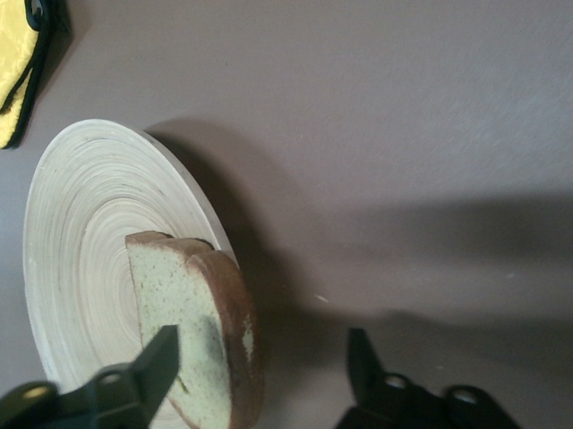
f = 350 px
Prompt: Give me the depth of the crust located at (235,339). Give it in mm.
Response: 163 millimetres from the camera.

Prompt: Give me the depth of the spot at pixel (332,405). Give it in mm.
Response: 209 millimetres from the camera.

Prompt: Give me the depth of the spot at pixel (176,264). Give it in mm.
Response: 190 millimetres from the camera.

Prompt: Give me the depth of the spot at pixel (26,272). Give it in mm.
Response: 347 millimetres from the camera.

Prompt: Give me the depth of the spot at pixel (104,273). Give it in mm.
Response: 319 millimetres from the camera.

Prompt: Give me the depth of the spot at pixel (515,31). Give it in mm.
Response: 141 millimetres from the camera.

